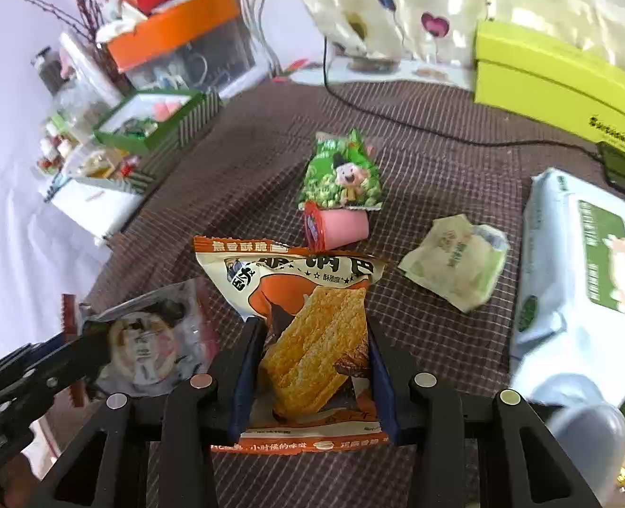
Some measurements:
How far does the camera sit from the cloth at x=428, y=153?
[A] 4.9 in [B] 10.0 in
[B]

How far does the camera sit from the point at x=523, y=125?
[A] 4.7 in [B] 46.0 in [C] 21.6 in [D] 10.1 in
[D]

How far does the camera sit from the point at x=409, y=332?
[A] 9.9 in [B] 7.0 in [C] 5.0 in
[B]

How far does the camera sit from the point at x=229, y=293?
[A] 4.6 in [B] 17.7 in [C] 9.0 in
[A]

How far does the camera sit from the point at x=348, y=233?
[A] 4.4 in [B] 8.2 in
[B]

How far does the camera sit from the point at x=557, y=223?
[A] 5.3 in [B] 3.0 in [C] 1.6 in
[A]

